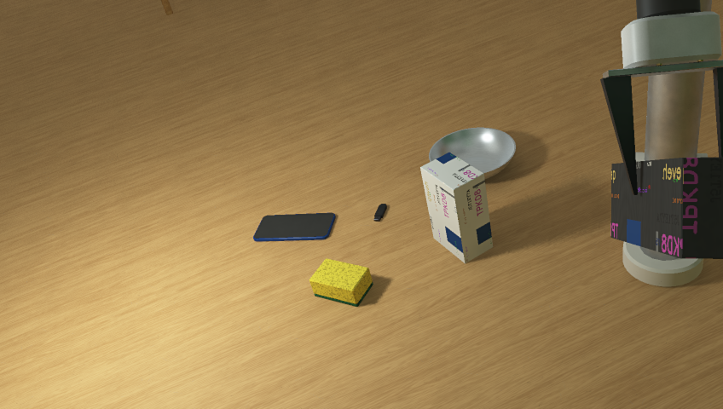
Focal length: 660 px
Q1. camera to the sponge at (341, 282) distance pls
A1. ~43.1 in

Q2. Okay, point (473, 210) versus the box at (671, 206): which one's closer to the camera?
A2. the box at (671, 206)

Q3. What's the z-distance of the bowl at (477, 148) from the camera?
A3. ~54.3 in

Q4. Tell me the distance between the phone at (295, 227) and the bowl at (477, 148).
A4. ~16.3 in

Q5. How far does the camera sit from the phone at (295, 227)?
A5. ~51.2 in

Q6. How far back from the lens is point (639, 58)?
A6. ~22.5 in

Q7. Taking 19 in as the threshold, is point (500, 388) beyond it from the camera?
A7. yes

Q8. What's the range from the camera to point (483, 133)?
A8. ~54.2 in

